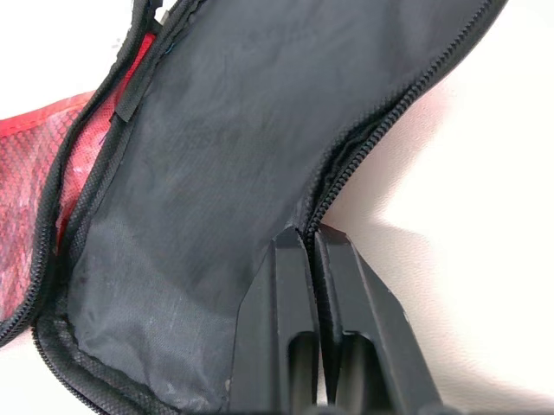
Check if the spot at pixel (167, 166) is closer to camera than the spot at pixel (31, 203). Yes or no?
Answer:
Yes
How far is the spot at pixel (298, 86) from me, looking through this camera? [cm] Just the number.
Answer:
12.6
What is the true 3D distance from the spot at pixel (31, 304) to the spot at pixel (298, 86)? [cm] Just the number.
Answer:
13.9
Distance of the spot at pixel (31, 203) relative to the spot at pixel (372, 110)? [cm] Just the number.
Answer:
16.4
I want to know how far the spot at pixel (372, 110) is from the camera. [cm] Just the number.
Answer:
9.3
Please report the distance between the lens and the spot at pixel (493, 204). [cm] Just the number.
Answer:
9.6
